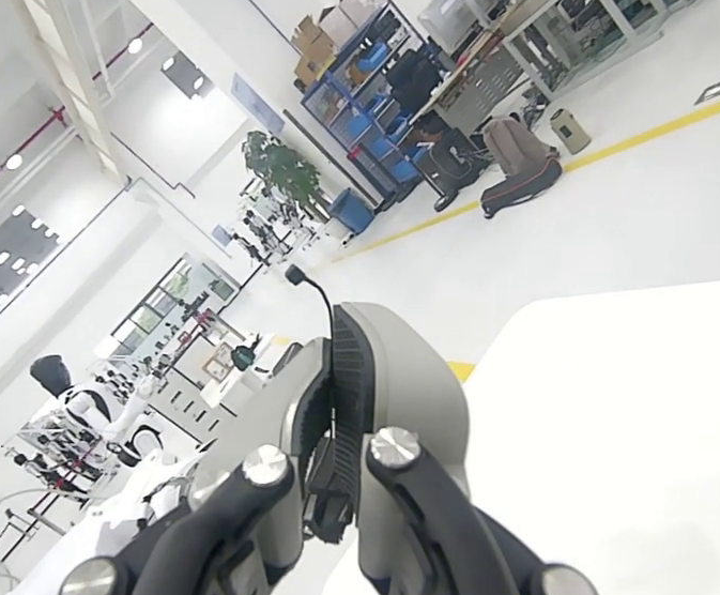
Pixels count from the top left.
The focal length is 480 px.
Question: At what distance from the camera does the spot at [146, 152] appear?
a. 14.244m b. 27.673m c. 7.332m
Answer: c. 7.332m

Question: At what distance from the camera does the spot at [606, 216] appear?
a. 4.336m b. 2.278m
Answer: b. 2.278m

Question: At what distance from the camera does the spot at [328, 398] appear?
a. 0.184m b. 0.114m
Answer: b. 0.114m

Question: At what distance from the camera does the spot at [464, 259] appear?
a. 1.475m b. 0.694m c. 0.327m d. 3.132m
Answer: d. 3.132m

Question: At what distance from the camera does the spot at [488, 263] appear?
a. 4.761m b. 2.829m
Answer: b. 2.829m

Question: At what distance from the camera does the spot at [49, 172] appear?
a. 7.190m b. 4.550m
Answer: a. 7.190m

